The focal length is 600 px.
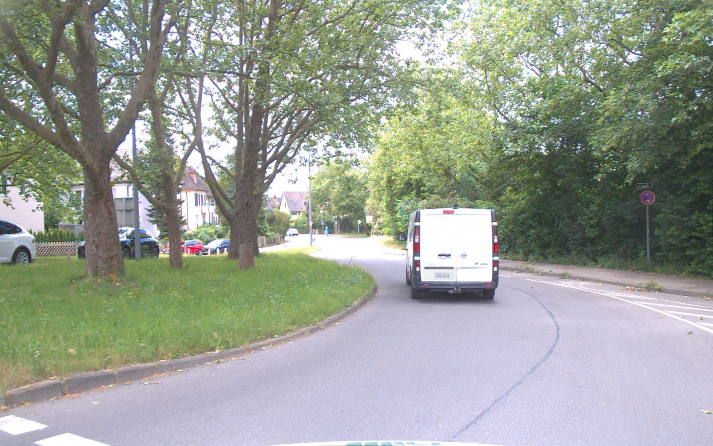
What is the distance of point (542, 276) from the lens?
1962 cm

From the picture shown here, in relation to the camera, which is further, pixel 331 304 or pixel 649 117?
pixel 649 117

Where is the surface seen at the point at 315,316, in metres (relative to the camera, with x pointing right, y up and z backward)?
(-0.74, -1.48, -9.56)

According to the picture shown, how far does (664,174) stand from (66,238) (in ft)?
154

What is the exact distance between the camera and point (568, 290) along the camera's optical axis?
15025 mm

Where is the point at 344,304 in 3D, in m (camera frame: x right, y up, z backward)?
(-0.33, -1.47, -10.82)

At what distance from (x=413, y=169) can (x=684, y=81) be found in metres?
26.9

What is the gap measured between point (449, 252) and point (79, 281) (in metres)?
7.57

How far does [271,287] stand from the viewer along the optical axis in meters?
12.5

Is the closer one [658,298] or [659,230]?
[658,298]

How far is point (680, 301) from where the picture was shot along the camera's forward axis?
13125 mm

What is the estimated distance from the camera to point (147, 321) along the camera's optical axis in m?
7.31

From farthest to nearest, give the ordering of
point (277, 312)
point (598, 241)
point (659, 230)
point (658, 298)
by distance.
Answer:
point (598, 241) → point (659, 230) → point (658, 298) → point (277, 312)

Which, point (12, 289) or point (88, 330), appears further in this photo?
point (12, 289)

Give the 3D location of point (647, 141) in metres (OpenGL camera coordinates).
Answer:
(8.44, 2.20, -17.73)

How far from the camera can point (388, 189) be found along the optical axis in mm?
49420

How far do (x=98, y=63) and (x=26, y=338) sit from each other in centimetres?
909

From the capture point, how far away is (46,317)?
25.0ft

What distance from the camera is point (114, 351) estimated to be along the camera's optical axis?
6.17 meters

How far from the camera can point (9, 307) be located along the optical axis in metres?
8.46

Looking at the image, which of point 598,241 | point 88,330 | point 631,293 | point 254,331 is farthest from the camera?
point 598,241

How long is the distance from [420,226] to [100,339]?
7.39 m

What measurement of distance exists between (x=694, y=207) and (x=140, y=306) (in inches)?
621
